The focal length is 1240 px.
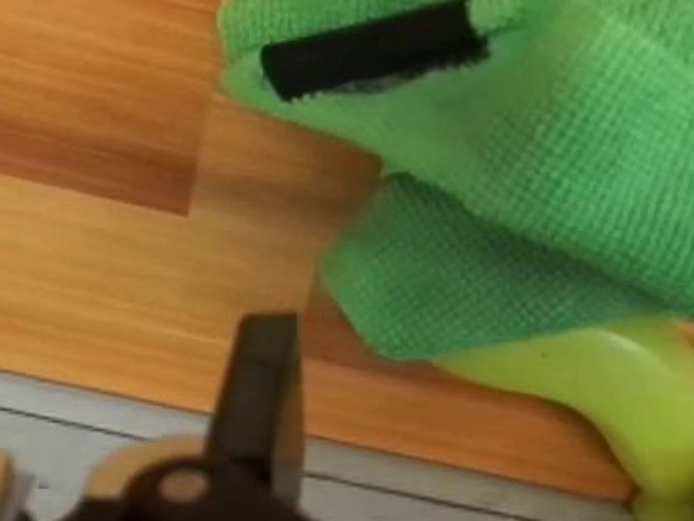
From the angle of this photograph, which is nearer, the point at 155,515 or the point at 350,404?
the point at 155,515

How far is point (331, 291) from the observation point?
268 mm

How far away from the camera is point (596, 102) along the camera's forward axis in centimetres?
22.2

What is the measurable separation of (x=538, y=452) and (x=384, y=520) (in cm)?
4.8

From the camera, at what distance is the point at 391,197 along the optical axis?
258 millimetres

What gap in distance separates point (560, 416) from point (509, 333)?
49 mm

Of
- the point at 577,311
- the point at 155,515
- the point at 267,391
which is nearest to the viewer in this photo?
the point at 155,515

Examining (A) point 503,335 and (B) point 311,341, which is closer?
(A) point 503,335

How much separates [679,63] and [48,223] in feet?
0.476

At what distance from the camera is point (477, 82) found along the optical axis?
234 mm

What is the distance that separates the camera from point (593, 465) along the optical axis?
11.86 inches

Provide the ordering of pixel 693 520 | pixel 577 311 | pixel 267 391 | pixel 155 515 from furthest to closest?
pixel 693 520 > pixel 577 311 > pixel 267 391 > pixel 155 515

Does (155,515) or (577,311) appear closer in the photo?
(155,515)

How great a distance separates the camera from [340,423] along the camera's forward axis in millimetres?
300

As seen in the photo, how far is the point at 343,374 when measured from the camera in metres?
0.295

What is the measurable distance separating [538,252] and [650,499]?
74 mm

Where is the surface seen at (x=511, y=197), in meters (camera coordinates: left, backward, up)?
(-0.031, -0.228, 0.012)

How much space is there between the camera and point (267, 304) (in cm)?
29.0

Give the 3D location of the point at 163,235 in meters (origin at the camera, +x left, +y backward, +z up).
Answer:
(0.041, -0.286, 0.006)

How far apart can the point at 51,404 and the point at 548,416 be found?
0.116 m

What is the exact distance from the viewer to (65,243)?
0.289m

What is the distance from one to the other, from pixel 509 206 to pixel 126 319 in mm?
107

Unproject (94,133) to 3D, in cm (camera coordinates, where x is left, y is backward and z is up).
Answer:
(5.5, -27.8, 2.8)
